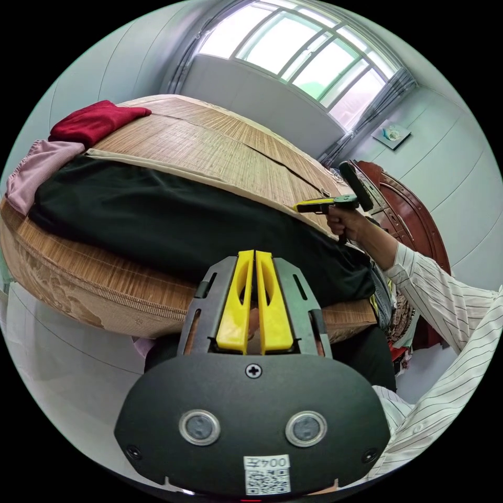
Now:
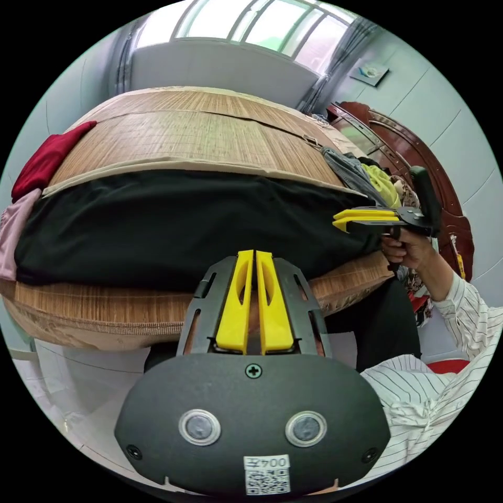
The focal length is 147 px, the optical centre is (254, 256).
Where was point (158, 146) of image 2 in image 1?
[209, 165]
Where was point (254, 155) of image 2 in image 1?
[282, 199]
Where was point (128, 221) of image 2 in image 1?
[184, 220]
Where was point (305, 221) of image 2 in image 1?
[314, 263]
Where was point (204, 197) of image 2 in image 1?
[247, 224]
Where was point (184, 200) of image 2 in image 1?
[232, 221]
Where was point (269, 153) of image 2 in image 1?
[293, 199]
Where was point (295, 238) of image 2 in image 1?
[306, 274]
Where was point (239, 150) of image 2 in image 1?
[271, 191]
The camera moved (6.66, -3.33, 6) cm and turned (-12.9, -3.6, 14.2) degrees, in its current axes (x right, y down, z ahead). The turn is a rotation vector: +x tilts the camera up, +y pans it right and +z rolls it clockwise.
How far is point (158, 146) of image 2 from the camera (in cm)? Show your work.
In image 1: (209, 165)
Lens distortion: too large to triangulate
Estimated depth: about 28.7 cm
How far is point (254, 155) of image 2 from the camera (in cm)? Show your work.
In image 1: (282, 199)
Lens distortion: too large to triangulate
Estimated depth: about 40.1 cm
